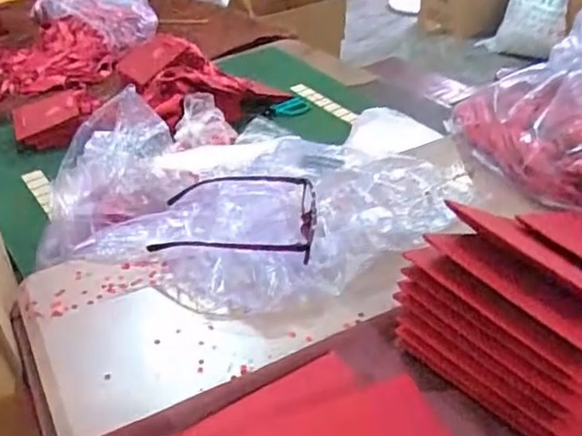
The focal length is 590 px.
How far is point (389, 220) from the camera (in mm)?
539

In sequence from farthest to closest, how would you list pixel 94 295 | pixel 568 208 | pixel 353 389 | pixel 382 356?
pixel 568 208, pixel 94 295, pixel 382 356, pixel 353 389

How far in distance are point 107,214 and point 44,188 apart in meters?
0.536

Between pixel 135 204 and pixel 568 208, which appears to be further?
pixel 135 204

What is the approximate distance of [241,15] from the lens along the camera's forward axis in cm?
193.0

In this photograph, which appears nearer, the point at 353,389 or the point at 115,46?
the point at 353,389

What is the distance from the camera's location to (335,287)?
50.8 cm

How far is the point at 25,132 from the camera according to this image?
127.8 cm

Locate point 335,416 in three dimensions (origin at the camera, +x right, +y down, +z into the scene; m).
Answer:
(0.028, 0.126, 0.380)

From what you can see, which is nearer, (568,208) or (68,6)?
(568,208)

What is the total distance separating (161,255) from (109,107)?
0.891 ft

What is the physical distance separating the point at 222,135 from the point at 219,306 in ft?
2.170

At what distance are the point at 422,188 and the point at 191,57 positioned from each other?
87.3 centimetres

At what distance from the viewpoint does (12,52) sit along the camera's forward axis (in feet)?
5.392

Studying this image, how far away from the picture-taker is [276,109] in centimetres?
132.7

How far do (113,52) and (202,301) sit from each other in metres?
1.307

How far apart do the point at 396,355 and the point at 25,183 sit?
93.5 centimetres

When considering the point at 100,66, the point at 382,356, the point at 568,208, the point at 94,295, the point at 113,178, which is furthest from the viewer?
the point at 100,66

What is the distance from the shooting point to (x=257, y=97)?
1321 millimetres

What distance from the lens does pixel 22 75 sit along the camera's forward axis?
5.154 feet

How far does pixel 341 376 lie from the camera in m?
0.414

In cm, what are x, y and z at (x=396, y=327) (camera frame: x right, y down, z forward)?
(7.9, 8.2, 45.4)

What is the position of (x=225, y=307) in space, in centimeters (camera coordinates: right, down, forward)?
(-5.6, 7.5, 49.3)
